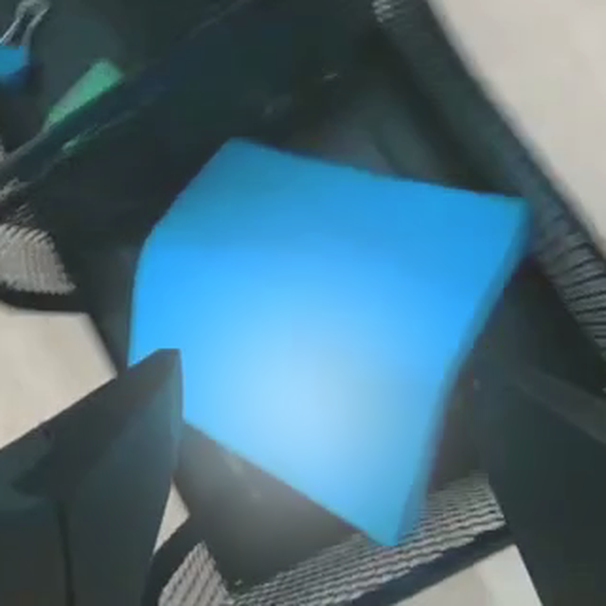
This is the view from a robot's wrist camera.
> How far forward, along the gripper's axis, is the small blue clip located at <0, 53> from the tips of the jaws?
94 millimetres
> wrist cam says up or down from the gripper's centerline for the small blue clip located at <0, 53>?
Up
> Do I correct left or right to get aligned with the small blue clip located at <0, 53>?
Left
